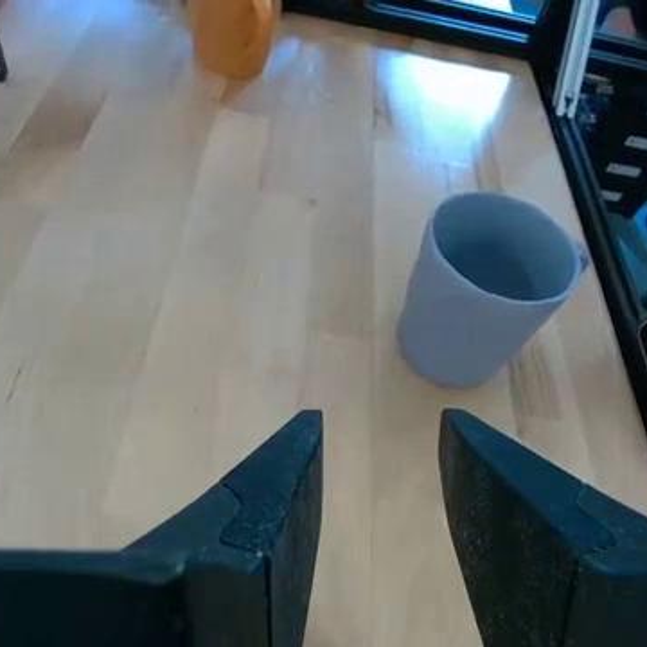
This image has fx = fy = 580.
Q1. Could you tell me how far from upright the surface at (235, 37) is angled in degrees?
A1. 6 deg

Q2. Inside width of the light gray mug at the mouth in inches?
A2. 3.2 inches

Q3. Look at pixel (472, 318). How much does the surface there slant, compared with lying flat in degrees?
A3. 84 deg

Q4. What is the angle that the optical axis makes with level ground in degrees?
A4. 51 deg

